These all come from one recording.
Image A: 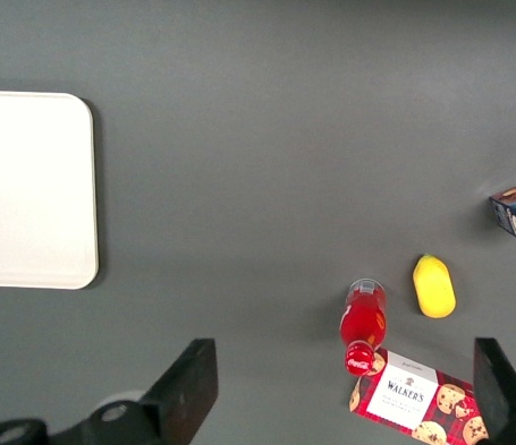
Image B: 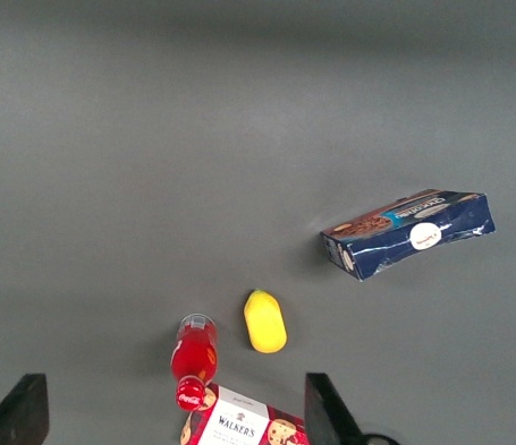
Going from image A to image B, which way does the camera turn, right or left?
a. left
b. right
b
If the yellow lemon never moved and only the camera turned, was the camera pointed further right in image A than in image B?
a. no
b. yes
a
